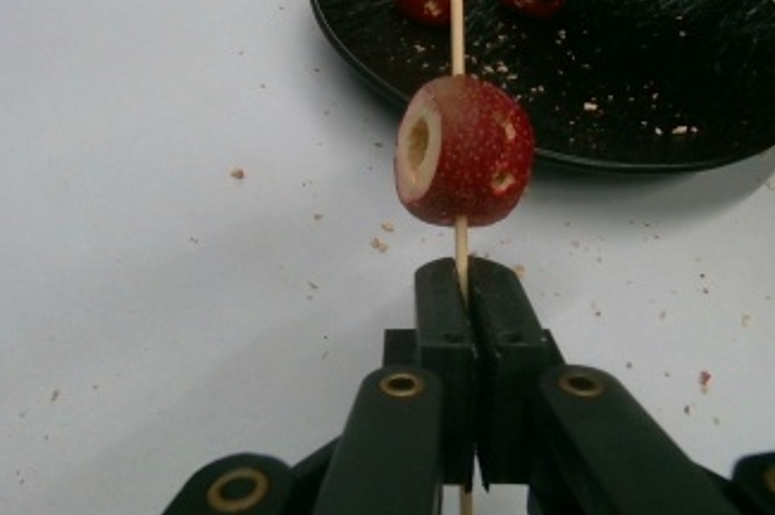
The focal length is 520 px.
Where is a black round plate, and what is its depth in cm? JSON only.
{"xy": [659, 77], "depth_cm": 21.4}
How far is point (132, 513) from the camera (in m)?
0.113
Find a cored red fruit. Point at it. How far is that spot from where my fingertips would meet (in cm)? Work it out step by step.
Where the fingertips would meet: pixel (452, 306), depth ≈ 11.4 cm
Cored red fruit: pixel (466, 134), depth ≈ 8.0 cm
Ahead = object depth − fingertip depth = 8.0 − 11.4 = -3.4 cm
Right of the fingertips ≈ -0.1 cm
Down from the fingertips ≈ -2.9 cm
Straight-line distance = √(ahead² + right² + down²) = √((-3.4)² + (-0.1)² + (-2.9)²) = 4.5 cm
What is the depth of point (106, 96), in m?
0.188
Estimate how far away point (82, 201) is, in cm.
16.0
